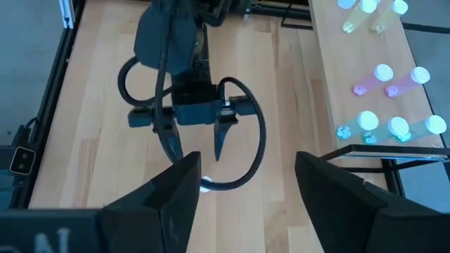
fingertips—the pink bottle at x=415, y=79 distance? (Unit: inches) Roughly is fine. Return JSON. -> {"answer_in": 15}
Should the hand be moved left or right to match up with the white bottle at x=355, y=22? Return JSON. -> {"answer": "right"}
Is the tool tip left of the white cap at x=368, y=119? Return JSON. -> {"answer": true}
